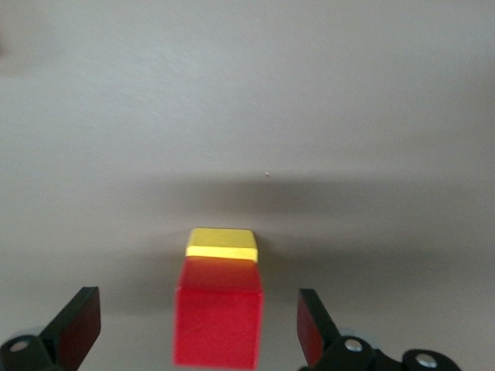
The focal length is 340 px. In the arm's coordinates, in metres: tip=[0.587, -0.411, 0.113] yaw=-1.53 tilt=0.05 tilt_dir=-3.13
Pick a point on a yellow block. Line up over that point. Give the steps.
Yellow block: at (222, 246)
Spot straight below the gripper: (208, 224)
Offset right in the picture ≈ 0.012 m
Offset up in the picture ≈ -0.006 m
Picture right, in the arm's axes = (cos(yaw), sin(yaw)) = (cos(-1.53), sin(-1.53)) = (0.041, -0.999)
Picture up, in the arm's axes = (-sin(yaw), cos(yaw)) = (0.999, 0.041)
Move = offset right * picture right + offset up * picture up = 0.012 * (0.041, -0.999) + (-0.006) * (0.999, 0.041) = (-0.006, -0.012) m
Target = tip + move = (0.587, -0.411) + (-0.006, -0.012) = (0.581, -0.423) m
Distance to move = sqrt((-0.006)^2 + (-0.012)^2) = 0.013 m
Lined up already (within 0.02 m)? 0.013 < 0.02, so yes
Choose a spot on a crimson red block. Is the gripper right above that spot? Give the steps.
Crimson red block: at (218, 322)
Spot straight below the gripper: (208, 224)
Offset right in the picture ≈ 0.009 m
Offset up in the picture ≈ -0.031 m
Picture right, in the arm's axes = (cos(yaw), sin(yaw)) = (cos(-1.53), sin(-1.53)) = (0.041, -0.999)
Picture up, in the arm's axes = (-sin(yaw), cos(yaw)) = (0.999, 0.041)
Move = offset right * picture right + offset up * picture up = 0.009 * (0.041, -0.999) + (-0.031) * (0.999, 0.041) = (-0.031, -0.010) m
Target = tip + move = (0.587, -0.411) + (-0.031, -0.010) = (0.556, -0.421) m
Distance to move = sqrt((-0.031)^2 + (-0.010)^2) = 0.033 m
Lined up (within 0.02 m)? 0.033 >= 0.02, so no
